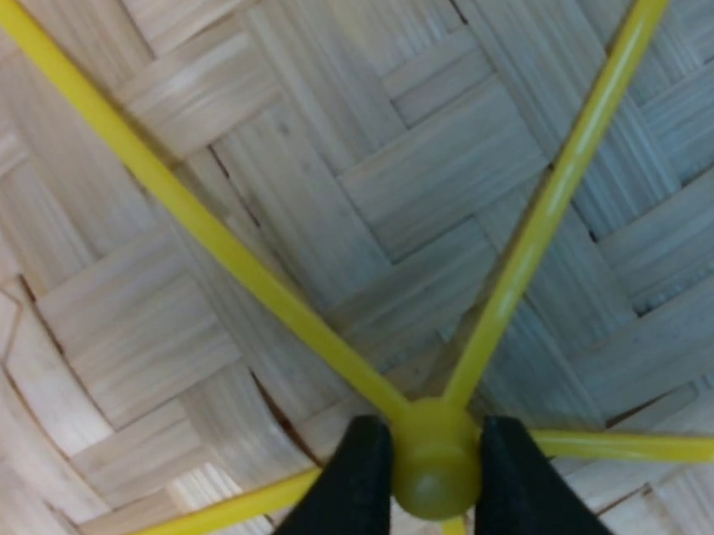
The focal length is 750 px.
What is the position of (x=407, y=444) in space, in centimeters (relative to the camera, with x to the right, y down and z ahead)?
(0.7, 2.6, 11.0)

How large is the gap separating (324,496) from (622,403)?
0.193ft

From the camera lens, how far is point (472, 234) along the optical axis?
0.117 m

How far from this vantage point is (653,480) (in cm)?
12.7

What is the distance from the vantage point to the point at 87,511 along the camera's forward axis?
0.136 m

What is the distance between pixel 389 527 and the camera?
10.2 cm

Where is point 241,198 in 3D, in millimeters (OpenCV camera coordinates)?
(-18, -11, 121)

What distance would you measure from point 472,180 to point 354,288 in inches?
0.98

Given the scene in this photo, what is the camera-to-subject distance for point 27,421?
0.439ft

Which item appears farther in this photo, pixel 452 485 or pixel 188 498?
pixel 188 498

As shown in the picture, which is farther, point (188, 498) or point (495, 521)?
point (188, 498)

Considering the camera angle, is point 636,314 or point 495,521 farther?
point 636,314

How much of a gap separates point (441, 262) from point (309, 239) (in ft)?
0.069

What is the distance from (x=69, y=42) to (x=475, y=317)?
0.073 meters

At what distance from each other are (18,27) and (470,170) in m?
0.069

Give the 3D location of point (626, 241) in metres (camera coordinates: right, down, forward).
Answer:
(0.044, -0.004, 0.119)

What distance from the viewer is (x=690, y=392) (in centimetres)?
12.4

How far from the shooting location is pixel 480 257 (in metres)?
0.117

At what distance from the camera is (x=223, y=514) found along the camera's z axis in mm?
129

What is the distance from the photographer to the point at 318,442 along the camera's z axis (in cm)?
12.5
